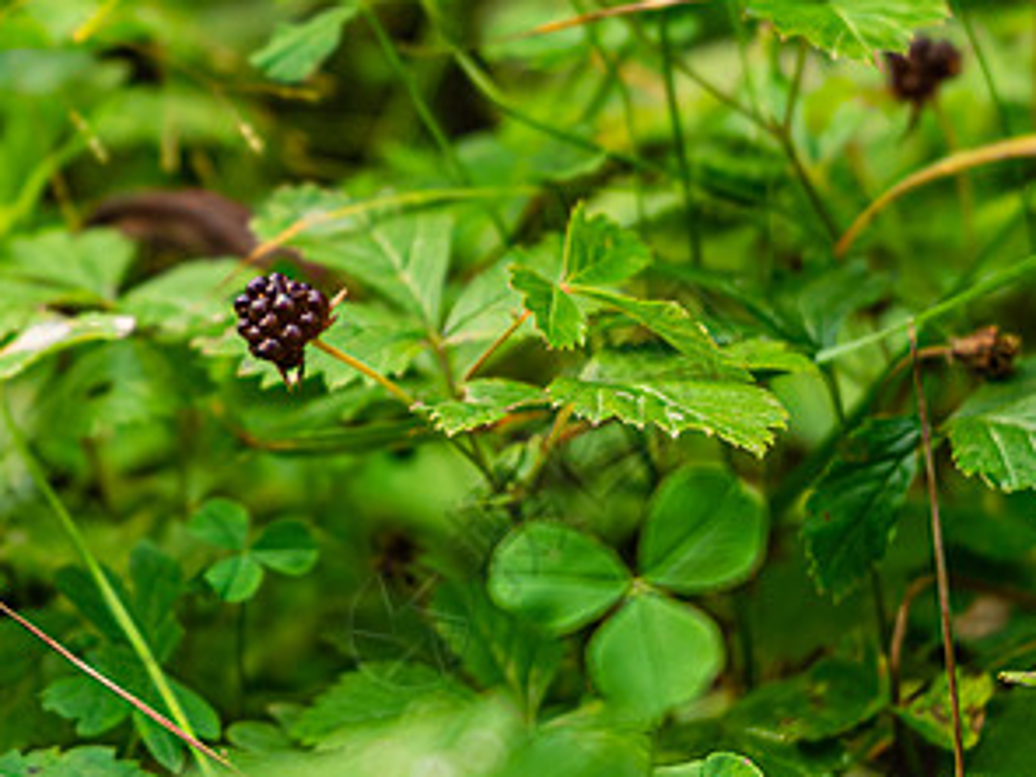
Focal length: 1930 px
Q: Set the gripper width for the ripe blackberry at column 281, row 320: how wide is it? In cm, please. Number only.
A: 1.2
